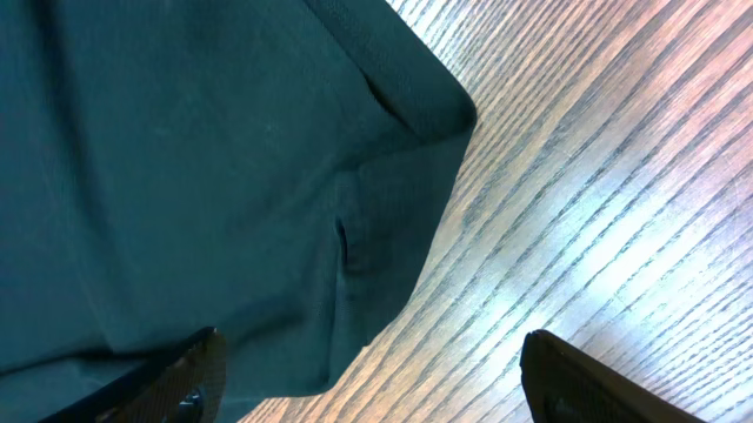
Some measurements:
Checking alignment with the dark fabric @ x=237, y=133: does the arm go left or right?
left

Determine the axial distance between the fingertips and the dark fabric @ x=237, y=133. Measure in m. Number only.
0.106

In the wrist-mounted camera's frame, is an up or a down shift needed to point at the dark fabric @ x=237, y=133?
up

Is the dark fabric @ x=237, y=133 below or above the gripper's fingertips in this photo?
above

